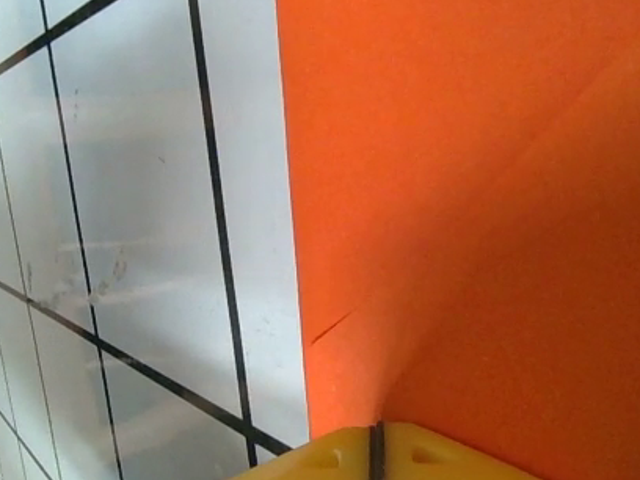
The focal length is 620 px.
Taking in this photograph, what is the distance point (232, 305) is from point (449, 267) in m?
0.065

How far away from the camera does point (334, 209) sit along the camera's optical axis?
0.093 metres

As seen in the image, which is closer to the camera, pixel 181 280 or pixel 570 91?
pixel 570 91

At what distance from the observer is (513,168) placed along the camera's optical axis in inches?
2.59

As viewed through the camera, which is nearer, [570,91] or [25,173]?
[570,91]

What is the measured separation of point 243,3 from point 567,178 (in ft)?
0.228

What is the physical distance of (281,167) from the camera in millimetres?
108

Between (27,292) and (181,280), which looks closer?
(181,280)

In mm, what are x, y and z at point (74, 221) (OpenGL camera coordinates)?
(-82, 6, -213)

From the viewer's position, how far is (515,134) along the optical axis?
6.5cm

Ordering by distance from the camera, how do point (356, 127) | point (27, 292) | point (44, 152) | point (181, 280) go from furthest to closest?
point (27, 292) → point (44, 152) → point (181, 280) → point (356, 127)

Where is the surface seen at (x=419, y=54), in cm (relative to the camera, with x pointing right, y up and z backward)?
(1.2, 2.2, -7.4)

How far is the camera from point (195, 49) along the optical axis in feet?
0.408

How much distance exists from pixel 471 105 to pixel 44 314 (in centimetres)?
25.0

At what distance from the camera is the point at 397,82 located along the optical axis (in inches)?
3.04

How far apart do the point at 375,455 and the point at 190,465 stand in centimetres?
10.3

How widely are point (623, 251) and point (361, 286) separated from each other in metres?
0.040

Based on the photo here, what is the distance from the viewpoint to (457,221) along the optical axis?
74 mm

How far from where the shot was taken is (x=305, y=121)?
0.310 feet

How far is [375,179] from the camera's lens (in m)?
0.084

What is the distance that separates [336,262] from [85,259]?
14.1 centimetres

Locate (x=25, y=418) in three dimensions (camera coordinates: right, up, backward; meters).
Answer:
(-0.163, -0.099, -0.356)

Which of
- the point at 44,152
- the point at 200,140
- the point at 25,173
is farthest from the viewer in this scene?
the point at 25,173
